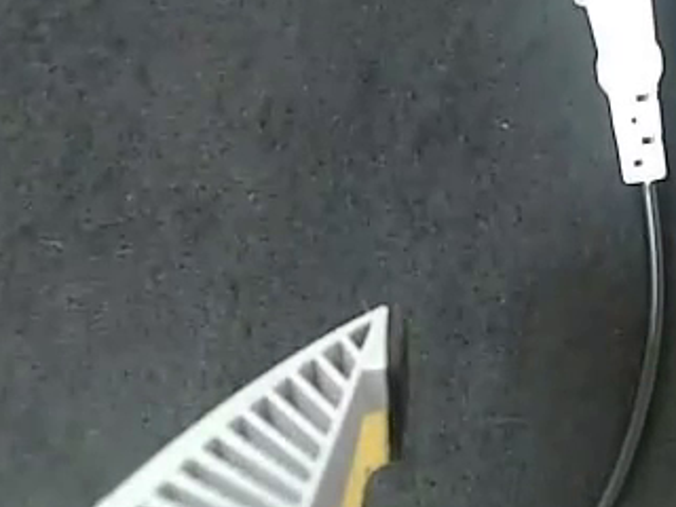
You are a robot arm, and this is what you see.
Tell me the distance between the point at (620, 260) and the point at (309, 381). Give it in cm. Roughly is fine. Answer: 7 centimetres.
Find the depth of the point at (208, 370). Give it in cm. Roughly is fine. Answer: 18 centimetres.
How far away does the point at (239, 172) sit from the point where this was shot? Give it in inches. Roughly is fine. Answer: 7 inches.
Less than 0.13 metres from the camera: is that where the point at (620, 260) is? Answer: Nope.
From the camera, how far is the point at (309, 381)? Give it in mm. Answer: 117 millimetres.
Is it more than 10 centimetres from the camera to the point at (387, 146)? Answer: Yep.
